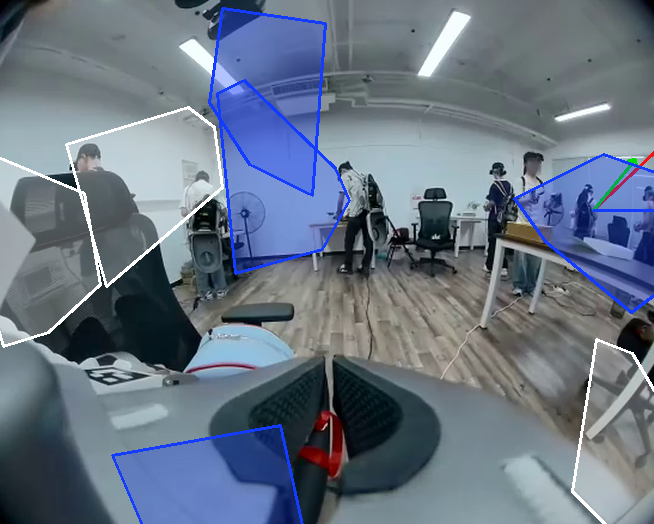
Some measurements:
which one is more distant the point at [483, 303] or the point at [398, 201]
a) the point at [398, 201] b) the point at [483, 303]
a
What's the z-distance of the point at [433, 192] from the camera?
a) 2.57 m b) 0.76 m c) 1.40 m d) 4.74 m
a
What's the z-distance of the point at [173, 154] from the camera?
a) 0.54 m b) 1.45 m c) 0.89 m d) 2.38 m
d
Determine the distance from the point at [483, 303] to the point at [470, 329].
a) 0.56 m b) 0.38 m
a
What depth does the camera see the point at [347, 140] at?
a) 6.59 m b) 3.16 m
b
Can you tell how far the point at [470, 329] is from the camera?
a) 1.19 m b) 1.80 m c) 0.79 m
a
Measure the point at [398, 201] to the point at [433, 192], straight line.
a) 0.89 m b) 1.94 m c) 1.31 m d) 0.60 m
a
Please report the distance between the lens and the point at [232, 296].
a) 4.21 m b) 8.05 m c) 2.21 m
c
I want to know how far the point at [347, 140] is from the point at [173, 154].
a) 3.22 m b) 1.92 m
a
